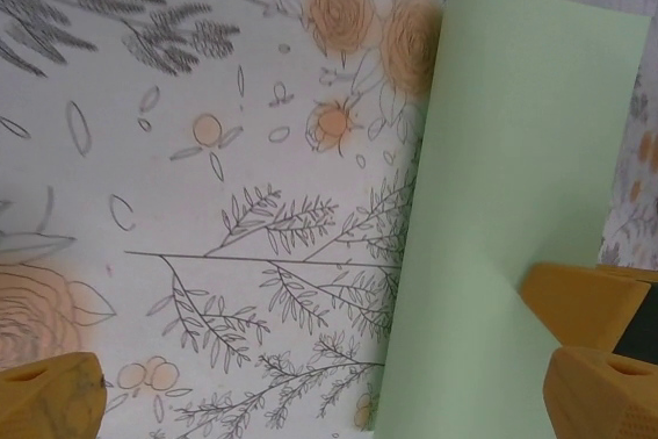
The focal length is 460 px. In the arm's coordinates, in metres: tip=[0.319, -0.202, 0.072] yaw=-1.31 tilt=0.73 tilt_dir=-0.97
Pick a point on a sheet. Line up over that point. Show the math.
Sheet: at (517, 201)
Where the gripper would land: (191, 283)
Gap right in the image: about 0.110 m
Gap up in the image: about 0.015 m
Image right, in the arm's axes = (cos(yaw), sin(yaw)) = (cos(-1.31), sin(-1.31)) = (0.258, -0.966)
Image up, in the arm's axes = (-sin(yaw), cos(yaw)) = (0.966, 0.258)
Move = gap right * image right + gap up * image up = 0.110 * (0.258, -0.966) + 0.015 * (0.966, 0.258) = (0.043, -0.102) m
Goal = tip + move = (0.319, -0.202) + (0.043, -0.102) = (0.362, -0.304) m
Distance to move = sqrt(0.043^2 + (-0.102)^2) = 0.111 m
Already lined up (within 0.02 m)? 0.111 >= 0.02, so no
